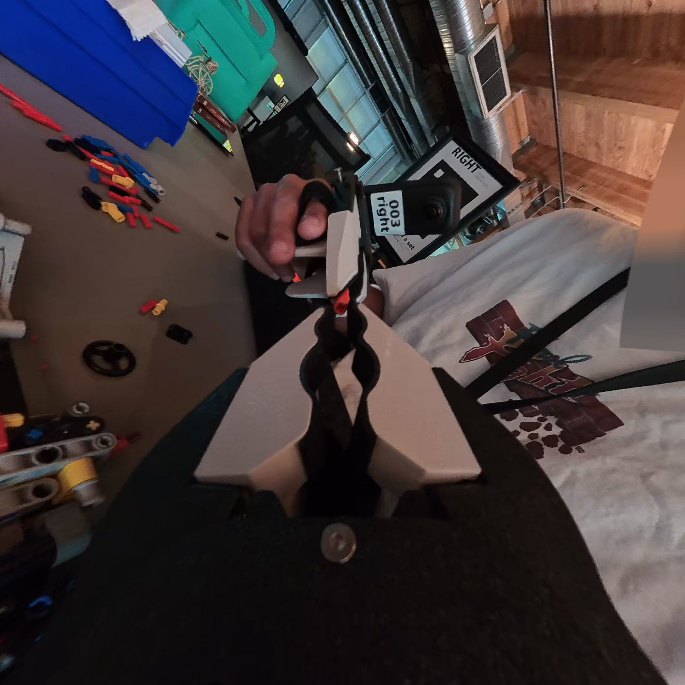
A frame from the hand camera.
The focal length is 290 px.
depth of the spot at pixel [307, 343]
Answer in a sentence.

It's 10.7 centimetres away.

Is the spot at pixel [175, 401] farther from the camera than the spot at pixel [280, 495], or is it the other way around? Answer in a sentence.

The farther one is the spot at pixel [175, 401].

Give me the range from the camera to the spot at pixel [490, 150]. Tell me briefly.

About 376.0 centimetres.

Do you think the spot at pixel [588, 114] or the spot at pixel [583, 429] is closer to the camera? Answer in a sentence.

The closer one is the spot at pixel [583, 429].

How far off is the spot at pixel [255, 445] from whoever took this picture? Tell me briefly.

Maybe 7.0 centimetres.

